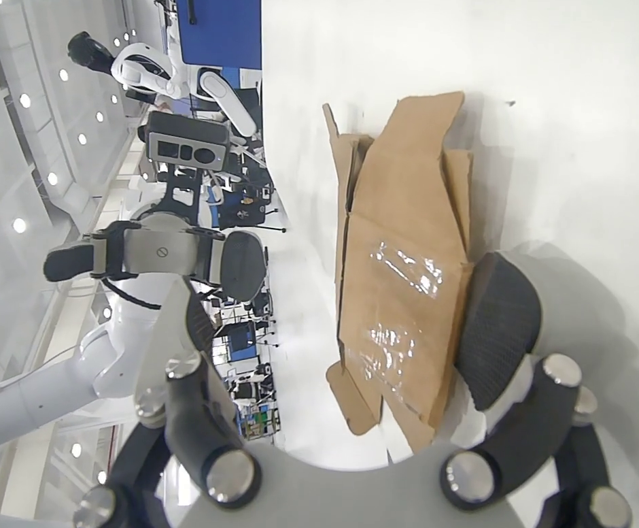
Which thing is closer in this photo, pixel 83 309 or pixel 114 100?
pixel 83 309

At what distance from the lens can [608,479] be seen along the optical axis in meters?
0.063

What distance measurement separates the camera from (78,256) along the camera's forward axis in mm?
242

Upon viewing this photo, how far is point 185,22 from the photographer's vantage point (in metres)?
1.124

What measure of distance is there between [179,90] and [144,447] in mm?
2639

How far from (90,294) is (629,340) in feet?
19.647

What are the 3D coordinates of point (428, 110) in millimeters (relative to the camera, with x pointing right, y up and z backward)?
(40, 55, -111)

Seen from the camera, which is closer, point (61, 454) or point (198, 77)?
point (198, 77)

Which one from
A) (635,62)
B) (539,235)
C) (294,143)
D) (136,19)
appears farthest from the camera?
(136,19)

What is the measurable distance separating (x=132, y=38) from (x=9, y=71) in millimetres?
2307

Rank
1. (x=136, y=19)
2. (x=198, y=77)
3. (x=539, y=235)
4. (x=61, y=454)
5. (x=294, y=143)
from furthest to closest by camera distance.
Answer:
1. (x=136, y=19)
2. (x=61, y=454)
3. (x=198, y=77)
4. (x=294, y=143)
5. (x=539, y=235)

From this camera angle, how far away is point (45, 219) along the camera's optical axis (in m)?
4.817

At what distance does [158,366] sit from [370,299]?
0.281 feet

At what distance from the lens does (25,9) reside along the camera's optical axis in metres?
4.179

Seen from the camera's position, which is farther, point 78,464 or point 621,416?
point 78,464

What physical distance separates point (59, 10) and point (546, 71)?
23.718 ft

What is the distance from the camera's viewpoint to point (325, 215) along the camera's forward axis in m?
0.271

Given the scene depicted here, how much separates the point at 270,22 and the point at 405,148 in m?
0.403

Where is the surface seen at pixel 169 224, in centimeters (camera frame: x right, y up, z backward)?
(-13.0, 3.6, -30.2)

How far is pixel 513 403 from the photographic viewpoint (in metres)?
0.070

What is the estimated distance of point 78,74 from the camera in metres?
5.291

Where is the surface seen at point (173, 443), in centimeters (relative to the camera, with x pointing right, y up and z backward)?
(-3.1, -3.9, -7.3)

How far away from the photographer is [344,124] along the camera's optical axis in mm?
214
